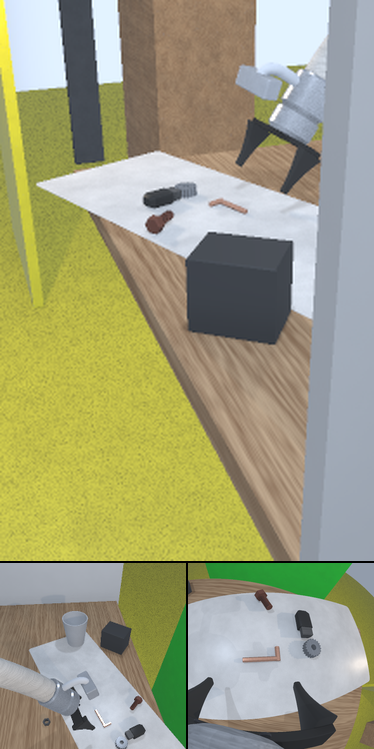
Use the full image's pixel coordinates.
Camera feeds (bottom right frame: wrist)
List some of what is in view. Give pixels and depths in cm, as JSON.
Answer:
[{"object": "gear", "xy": [314, 647], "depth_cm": 15.5}, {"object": "bolt", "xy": [263, 598], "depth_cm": 14.9}, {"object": "plug", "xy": [304, 624], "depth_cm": 14.9}, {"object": "hex key", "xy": [264, 658], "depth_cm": 13.3}]

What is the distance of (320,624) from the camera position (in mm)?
180

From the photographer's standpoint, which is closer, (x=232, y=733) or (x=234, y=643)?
(x=232, y=733)

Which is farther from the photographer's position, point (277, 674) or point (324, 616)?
point (324, 616)

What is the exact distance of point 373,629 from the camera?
1694 millimetres

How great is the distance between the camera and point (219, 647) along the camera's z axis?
0.13m

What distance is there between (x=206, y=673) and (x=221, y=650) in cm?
4.0

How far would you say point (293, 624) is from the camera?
16.5cm

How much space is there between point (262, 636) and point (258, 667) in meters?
0.05

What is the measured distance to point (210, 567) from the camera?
0.36 metres

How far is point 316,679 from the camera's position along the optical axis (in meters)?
0.15

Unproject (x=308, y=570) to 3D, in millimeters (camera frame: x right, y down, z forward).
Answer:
(148, -434, 369)

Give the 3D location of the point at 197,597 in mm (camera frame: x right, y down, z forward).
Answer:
(-176, -127, 137)

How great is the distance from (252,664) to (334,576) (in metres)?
0.57

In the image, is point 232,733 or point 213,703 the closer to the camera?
point 232,733

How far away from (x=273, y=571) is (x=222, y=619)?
1.622 ft

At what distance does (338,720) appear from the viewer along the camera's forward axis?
0.462ft

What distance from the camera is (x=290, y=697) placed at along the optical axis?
134 millimetres
